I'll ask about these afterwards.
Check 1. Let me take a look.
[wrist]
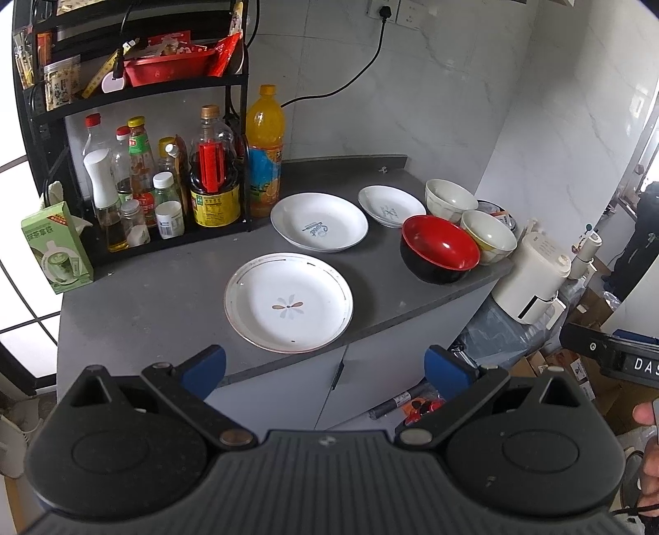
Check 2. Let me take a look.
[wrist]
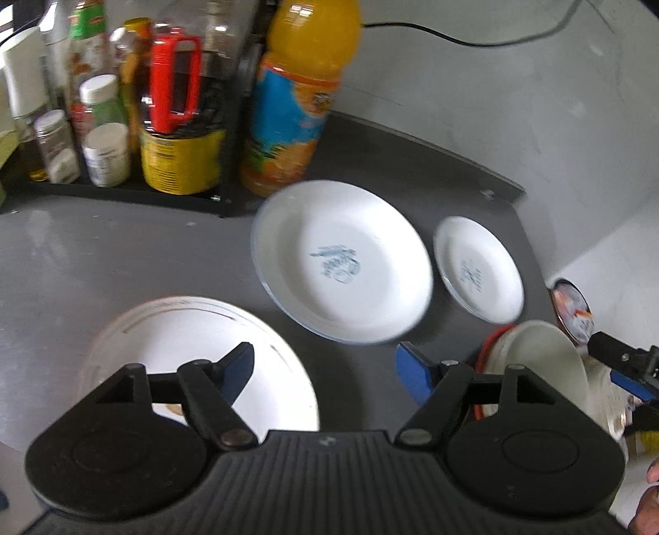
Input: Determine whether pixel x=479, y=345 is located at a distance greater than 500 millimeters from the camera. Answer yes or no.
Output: No
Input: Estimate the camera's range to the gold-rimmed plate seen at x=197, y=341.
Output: 259 millimeters
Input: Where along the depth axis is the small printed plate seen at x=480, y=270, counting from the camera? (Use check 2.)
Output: 442 millimeters
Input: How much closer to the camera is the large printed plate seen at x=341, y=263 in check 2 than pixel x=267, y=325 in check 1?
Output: 117 millimeters
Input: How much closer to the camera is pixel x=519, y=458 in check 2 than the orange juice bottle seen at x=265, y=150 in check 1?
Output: 523 millimeters
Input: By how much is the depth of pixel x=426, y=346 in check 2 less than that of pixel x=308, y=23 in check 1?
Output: 198 millimeters
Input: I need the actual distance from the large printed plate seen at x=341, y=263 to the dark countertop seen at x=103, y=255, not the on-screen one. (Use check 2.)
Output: 278 millimeters
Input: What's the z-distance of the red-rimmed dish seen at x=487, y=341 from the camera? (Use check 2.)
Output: 278 millimeters
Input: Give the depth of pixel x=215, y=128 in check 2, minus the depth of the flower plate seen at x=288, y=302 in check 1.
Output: -255 millimeters
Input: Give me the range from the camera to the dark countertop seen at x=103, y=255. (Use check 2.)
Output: 275 millimeters
